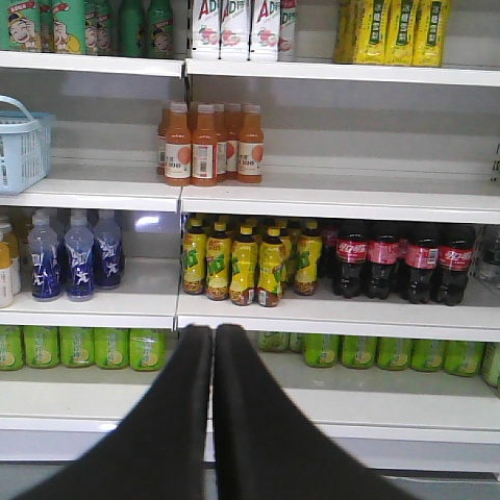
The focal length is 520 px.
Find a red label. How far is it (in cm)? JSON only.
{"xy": [455, 259], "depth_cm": 132.0}
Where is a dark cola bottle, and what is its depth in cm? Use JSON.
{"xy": [457, 239], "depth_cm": 132.8}
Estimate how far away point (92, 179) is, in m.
1.301
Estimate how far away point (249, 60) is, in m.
1.160
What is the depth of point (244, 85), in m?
1.431
